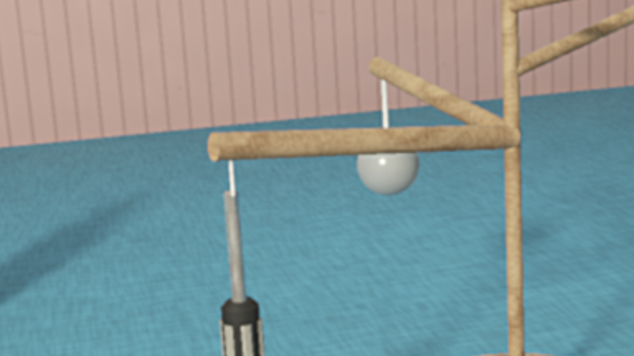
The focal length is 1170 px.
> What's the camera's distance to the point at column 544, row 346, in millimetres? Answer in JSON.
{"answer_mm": 767}
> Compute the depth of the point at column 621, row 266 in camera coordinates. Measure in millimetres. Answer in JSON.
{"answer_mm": 921}
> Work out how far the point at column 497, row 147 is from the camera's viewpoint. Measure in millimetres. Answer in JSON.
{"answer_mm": 614}
